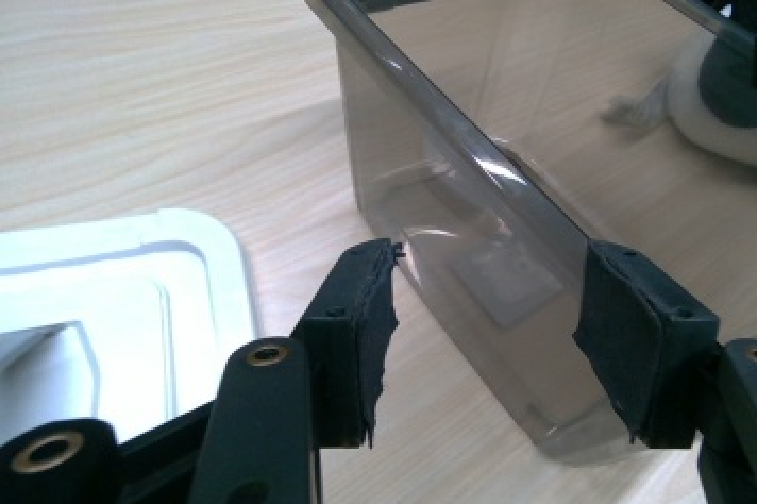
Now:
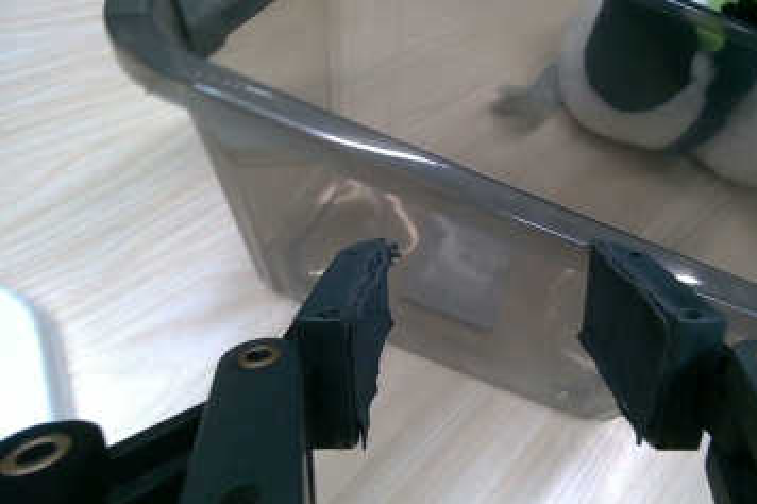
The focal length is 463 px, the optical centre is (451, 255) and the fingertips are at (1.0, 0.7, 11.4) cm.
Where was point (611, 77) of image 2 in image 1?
[719, 100]
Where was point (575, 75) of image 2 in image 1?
[686, 92]
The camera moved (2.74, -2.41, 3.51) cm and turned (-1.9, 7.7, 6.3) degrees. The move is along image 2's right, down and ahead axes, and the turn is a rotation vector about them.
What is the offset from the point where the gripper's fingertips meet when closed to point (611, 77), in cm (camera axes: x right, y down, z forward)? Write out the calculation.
Same point in image 1: (719, 100)
Lens distortion: small, but the shift is too small to rely on once the turn is undone
Depth ≈ 29.8 cm
Right of the camera = (x - centre x) * depth / focal length = (611 - 451) * 29.8 / 463 = 10.3 cm
Down from the camera = (y - centre y) * depth / focal length = (77 - 255) * 29.8 / 463 = -11.5 cm
Offset = (right, down, depth) - fingertips = (10.3, -11.5, 29.8) - (1.0, 0.7, 11.4) = (9.3, -12.2, 18.4) cm
Between the fingers? no
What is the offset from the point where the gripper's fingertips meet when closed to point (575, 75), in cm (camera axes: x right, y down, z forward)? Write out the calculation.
Same point in image 1: (686, 92)
Lens distortion: small, but the shift is too small to rely on once the turn is undone
Depth ≈ 31.6 cm
Right of the camera = (x - centre x) * depth / focal length = (575 - 451) * 31.6 / 463 = 8.5 cm
Down from the camera = (y - centre y) * depth / focal length = (75 - 255) * 31.6 / 463 = -12.3 cm
Offset = (right, down, depth) - fingertips = (8.5, -12.3, 31.6) - (1.0, 0.7, 11.4) = (7.5, -13.0, 20.2) cm
Between the fingers? no
